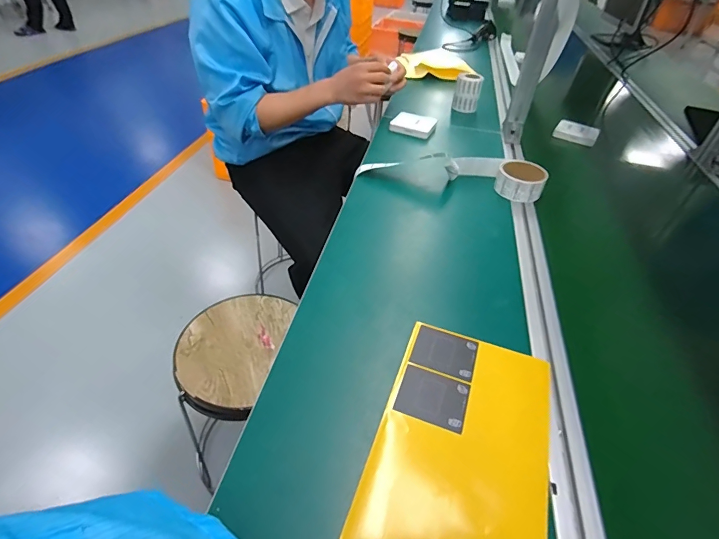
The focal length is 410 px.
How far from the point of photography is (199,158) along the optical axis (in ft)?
6.86

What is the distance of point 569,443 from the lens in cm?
42.0

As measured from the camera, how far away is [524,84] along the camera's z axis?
91.9 centimetres

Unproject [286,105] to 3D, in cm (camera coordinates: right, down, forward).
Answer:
(-17.0, -38.0, 94.5)

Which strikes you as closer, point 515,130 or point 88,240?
point 515,130

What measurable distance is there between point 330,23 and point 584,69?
1584 millimetres

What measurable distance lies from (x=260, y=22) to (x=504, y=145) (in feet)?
2.00

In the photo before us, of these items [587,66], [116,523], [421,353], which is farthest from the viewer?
[587,66]

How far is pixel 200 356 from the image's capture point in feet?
2.62

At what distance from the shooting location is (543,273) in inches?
24.78

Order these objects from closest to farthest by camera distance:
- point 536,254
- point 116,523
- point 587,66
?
point 116,523 < point 536,254 < point 587,66

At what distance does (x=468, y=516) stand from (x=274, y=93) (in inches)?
35.46

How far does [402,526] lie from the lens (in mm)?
358

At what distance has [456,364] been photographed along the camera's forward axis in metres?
0.48

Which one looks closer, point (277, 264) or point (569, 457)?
point (569, 457)

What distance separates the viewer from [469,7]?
2102 millimetres

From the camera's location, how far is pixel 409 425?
0.42 metres

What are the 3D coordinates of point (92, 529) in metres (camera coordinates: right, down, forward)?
(-0.137, 0.133, 0.207)

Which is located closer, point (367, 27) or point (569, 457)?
point (569, 457)

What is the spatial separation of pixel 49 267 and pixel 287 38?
142.3 cm

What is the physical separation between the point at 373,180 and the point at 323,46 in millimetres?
517

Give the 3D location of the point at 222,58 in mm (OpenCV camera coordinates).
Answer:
(-298, -459, 885)

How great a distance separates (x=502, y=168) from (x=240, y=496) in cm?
68.5
